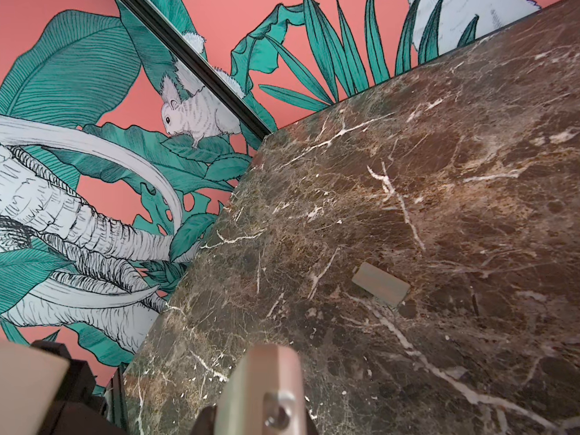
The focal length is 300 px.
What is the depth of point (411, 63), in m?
0.481
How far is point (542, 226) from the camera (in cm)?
21.3
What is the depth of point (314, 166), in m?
0.525
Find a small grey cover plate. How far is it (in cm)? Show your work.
Pixel: (381, 284)
Edge pixels: (358, 269), (404, 297)
Span in pixels = sqrt((404 - 358)**2 + (297 - 269)**2) = 54 px
Real span ~ 5.1 cm
Distance from the camera = focal length * real span / span in pixels = 300 * 5.1 / 54 = 28.3 cm
